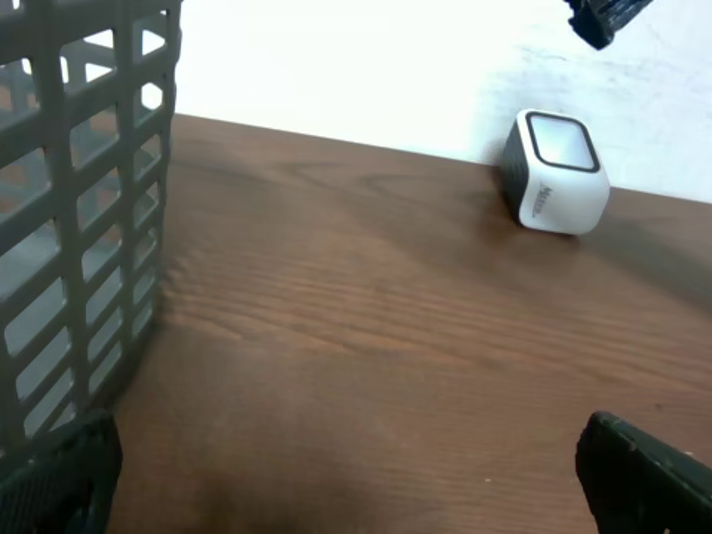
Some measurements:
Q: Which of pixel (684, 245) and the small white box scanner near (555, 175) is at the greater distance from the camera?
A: pixel (684, 245)
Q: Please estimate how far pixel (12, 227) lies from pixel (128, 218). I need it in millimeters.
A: 69 mm
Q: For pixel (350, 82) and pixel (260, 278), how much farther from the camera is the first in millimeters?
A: 189 mm
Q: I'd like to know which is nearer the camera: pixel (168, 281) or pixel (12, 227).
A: pixel (12, 227)
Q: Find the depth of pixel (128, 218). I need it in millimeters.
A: 191 mm
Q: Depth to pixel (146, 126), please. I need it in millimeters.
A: 182 mm
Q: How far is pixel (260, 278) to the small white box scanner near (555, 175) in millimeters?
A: 301 mm
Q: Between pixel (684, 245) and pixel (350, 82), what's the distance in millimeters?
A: 418 mm
